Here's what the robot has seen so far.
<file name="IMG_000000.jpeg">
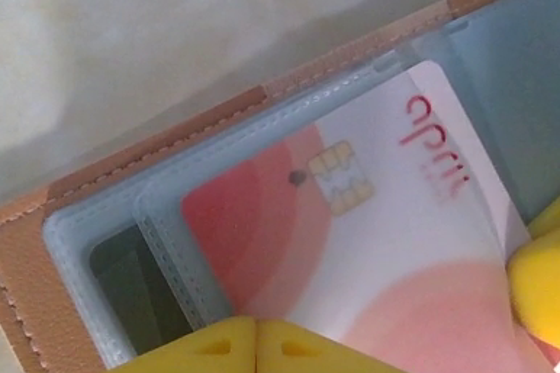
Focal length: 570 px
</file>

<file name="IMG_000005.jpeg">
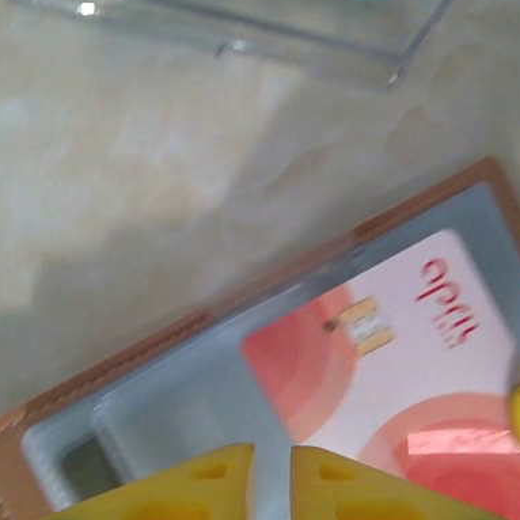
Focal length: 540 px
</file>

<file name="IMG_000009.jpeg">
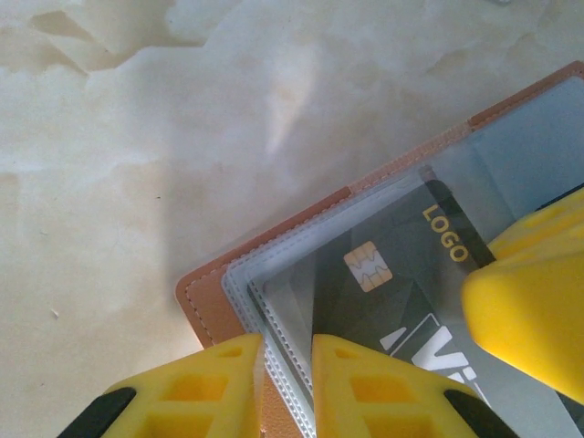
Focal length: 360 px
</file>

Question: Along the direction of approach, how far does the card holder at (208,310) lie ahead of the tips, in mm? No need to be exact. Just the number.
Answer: 7

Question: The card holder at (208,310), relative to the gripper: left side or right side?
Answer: left

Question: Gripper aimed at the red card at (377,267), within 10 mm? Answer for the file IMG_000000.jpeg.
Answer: No

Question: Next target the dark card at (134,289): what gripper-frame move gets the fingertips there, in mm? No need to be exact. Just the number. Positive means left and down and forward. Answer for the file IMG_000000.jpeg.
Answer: (+20, -10, +2)

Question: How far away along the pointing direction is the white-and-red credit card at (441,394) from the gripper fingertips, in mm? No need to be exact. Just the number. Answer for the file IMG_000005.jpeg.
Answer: 26

